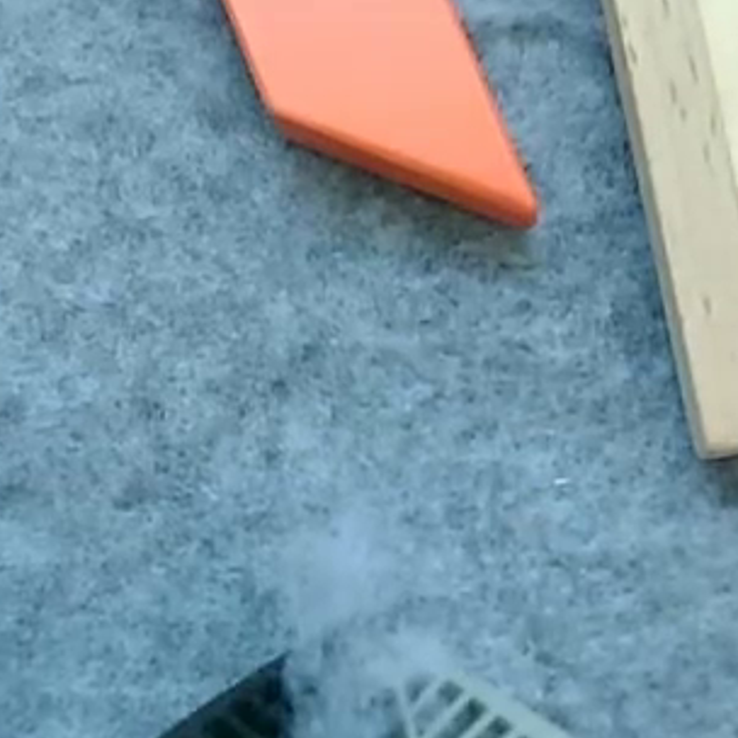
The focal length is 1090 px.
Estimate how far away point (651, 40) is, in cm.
12.4
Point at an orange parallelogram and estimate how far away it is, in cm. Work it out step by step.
Position in the image: (358, 42)
Edge pixels: (262, 100), (459, 18)
Apparent size = √((459 − 262)² + (100 − 18)²) = 213 px
True size ≈ 2.5 cm
Distance from the camera = focal length × true size / apparent size = 1090 × 2.5 / 213 = 12.8 cm
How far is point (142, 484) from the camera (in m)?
0.14
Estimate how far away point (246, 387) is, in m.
0.14
